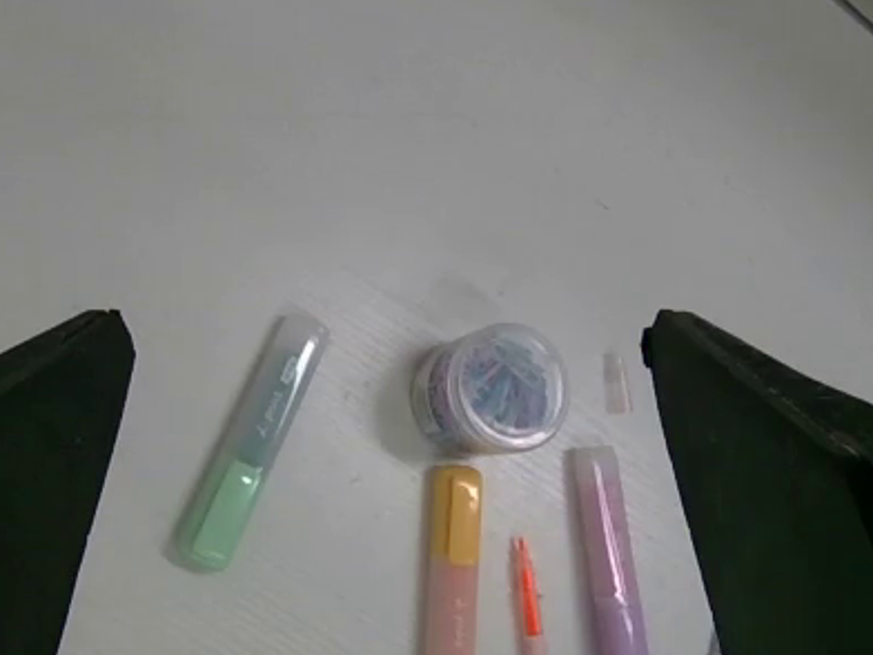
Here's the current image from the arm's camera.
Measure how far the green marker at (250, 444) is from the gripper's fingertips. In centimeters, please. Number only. 25.3
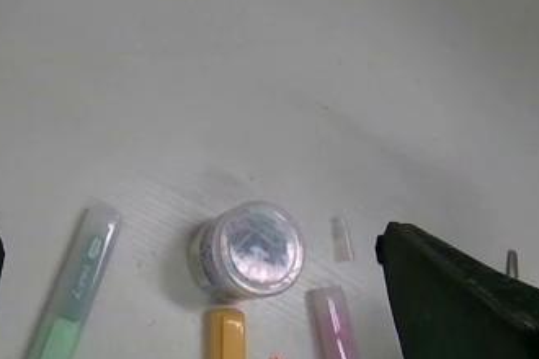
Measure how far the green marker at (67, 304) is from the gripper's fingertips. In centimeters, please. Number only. 24.9
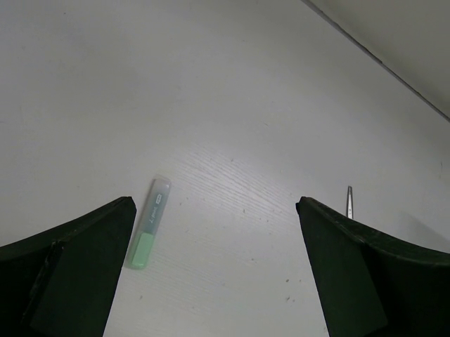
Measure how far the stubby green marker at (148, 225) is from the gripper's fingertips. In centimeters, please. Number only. 22.9
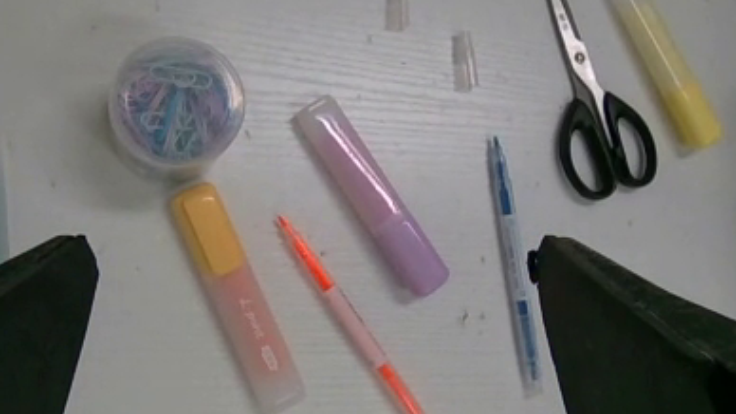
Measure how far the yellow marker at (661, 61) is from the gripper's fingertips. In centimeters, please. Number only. 38.1
